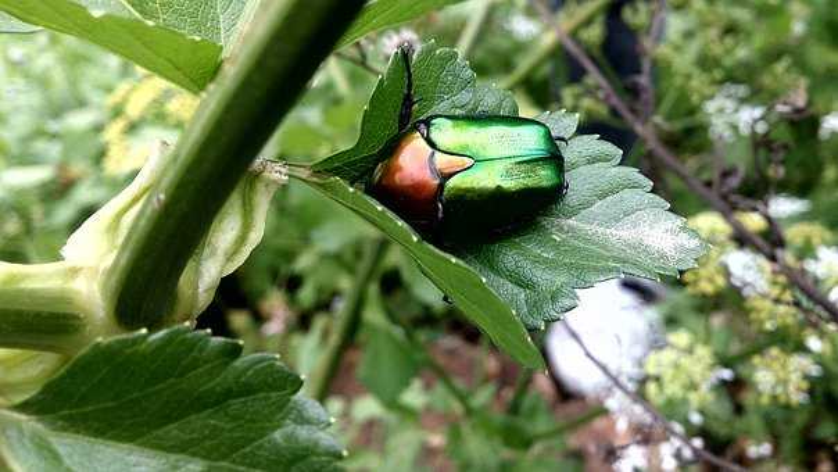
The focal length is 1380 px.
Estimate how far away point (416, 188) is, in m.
0.163
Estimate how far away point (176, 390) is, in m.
0.129
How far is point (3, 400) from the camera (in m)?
0.130
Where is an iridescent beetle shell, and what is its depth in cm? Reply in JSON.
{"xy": [469, 174], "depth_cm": 16.7}
